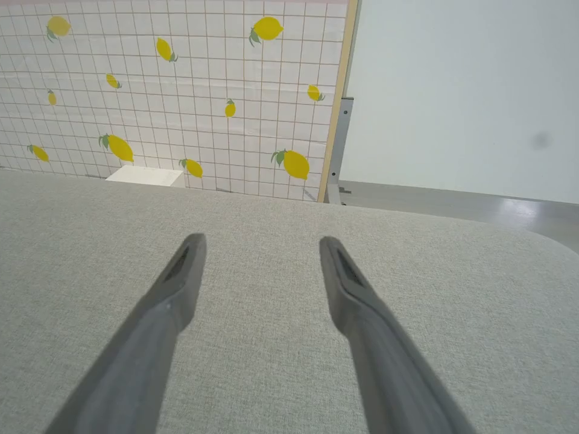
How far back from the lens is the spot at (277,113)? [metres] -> 0.828
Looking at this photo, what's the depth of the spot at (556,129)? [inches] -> 38.4
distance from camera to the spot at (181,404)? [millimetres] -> 189
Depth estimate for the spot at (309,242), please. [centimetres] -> 34.4
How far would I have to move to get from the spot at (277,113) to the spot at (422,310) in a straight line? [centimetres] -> 68.1
